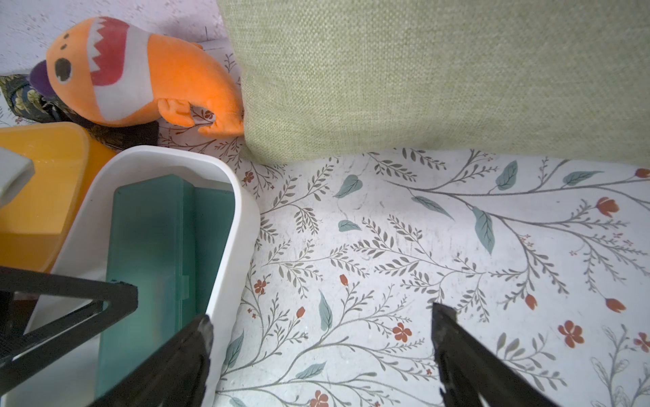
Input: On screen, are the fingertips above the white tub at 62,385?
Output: Yes.
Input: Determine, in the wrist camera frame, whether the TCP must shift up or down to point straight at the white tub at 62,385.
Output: Down from the camera's view.
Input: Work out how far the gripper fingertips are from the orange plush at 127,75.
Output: Around 30.6 centimeters, I'd say.
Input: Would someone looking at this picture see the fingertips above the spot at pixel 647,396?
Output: Yes.
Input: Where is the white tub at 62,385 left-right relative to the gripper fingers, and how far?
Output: 22.4 centimeters left, roughly.
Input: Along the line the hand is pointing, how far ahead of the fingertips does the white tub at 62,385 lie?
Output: 4.4 centimeters ahead.
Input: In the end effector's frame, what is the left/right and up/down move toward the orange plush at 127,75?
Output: The gripper should go 20.9 centimeters left and 9.0 centimeters up.
